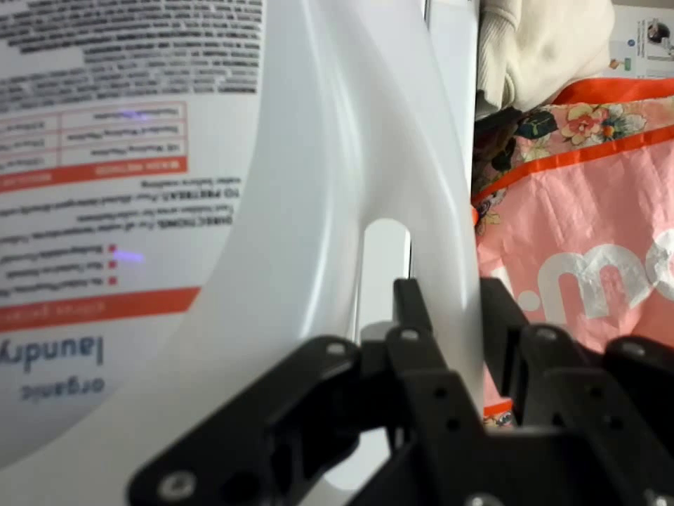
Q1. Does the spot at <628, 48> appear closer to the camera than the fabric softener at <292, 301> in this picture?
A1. No

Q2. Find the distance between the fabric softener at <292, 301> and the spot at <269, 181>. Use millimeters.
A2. 31 mm

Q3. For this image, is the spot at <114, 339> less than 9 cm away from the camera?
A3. No

